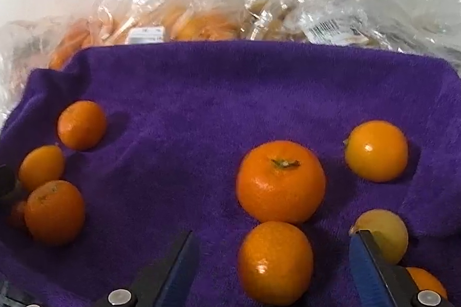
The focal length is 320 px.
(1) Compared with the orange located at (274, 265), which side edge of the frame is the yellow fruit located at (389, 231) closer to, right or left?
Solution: Right.
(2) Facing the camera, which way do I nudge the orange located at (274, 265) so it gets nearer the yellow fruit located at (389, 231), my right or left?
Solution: Left.
